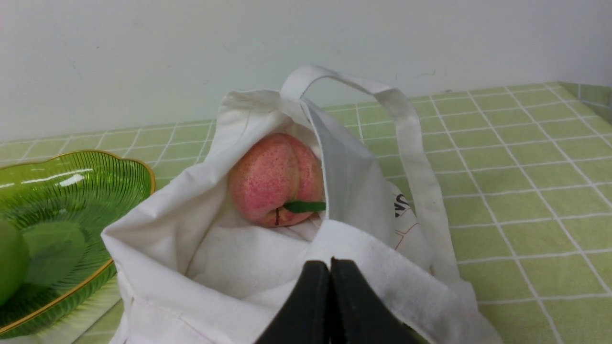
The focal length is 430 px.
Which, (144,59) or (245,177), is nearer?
(245,177)

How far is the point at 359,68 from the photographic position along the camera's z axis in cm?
56.1

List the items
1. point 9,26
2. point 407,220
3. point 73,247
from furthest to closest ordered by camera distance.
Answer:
point 9,26 > point 73,247 > point 407,220

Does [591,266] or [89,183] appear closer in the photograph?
[591,266]

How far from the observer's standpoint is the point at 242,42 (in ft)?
1.739

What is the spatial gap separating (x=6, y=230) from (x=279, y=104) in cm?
22.9

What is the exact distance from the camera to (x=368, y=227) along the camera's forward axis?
0.261 metres

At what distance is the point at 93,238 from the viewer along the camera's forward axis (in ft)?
1.291

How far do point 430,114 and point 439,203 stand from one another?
0.205m

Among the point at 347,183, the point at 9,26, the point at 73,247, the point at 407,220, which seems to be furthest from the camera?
the point at 9,26

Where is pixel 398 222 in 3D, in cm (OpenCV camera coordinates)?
(6.7, 3.4, 31.6)

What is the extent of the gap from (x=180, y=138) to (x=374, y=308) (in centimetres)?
50.9

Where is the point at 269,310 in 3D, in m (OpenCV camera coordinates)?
(-0.020, 0.073, 0.236)

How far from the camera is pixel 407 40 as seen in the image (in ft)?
1.773

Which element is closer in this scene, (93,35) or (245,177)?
(245,177)

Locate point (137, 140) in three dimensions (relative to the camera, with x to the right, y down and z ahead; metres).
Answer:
(-0.215, -0.046, 0.556)

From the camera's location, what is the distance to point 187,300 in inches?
9.40

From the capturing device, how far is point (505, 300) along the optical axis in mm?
95

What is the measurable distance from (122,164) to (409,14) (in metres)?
0.366

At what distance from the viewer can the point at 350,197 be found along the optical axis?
26.2cm

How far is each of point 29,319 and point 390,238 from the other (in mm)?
238

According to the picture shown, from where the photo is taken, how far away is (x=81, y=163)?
0.447 m

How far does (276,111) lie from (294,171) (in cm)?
5.1
